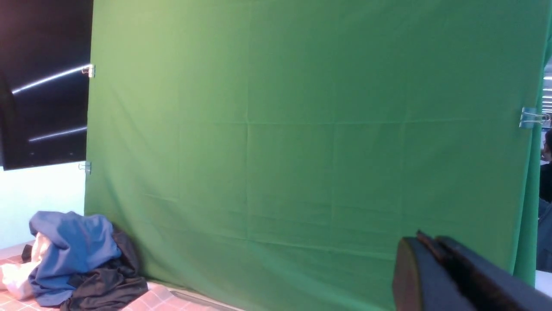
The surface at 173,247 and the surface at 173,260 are 3 cm apart.
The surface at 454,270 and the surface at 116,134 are 99 cm apart.
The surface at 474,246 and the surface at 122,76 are 84 cm apart.
